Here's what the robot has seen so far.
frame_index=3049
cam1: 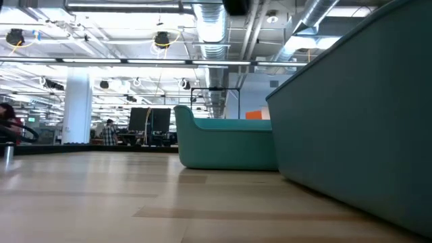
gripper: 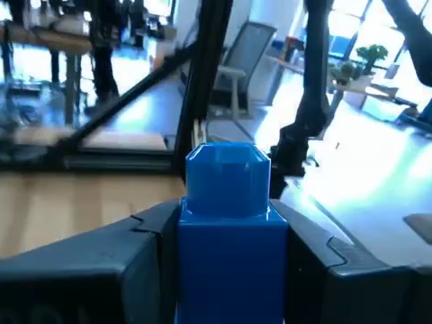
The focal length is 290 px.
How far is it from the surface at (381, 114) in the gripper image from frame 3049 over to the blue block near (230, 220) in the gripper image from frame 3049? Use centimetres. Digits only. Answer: 567.4
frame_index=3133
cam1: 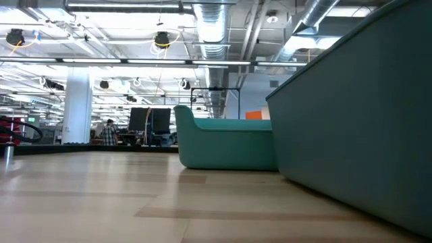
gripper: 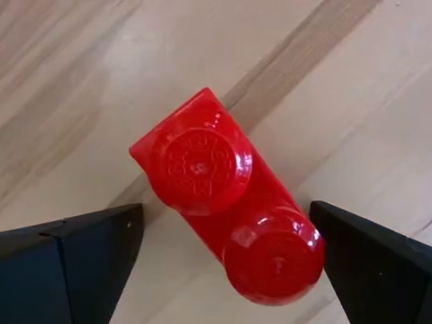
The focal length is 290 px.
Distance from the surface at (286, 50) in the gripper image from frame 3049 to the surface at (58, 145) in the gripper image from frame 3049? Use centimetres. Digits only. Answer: 389.9
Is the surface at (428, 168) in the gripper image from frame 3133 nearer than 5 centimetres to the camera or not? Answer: No.
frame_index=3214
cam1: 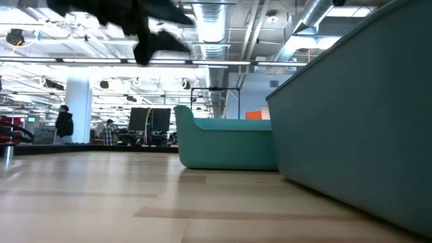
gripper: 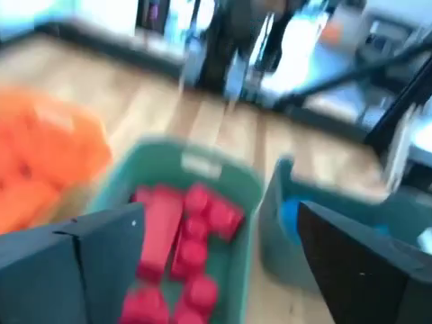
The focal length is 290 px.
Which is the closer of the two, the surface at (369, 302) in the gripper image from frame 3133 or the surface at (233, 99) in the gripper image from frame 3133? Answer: surface at (369, 302) in the gripper image from frame 3133
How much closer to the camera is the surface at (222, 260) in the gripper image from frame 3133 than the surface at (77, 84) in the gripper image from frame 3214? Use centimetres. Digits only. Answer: 40.4
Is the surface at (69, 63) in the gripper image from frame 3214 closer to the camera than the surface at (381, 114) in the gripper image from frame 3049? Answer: Yes.
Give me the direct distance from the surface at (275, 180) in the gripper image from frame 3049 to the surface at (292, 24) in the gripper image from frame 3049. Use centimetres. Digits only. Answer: 405.4
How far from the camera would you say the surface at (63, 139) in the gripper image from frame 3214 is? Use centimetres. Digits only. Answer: 30.5
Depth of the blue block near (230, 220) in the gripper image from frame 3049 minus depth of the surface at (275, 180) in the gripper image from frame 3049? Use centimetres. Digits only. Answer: -54.5
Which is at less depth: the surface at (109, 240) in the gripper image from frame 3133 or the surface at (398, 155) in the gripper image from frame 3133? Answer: surface at (109, 240) in the gripper image from frame 3133
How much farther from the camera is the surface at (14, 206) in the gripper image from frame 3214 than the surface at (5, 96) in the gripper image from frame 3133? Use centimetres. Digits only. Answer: 16.0
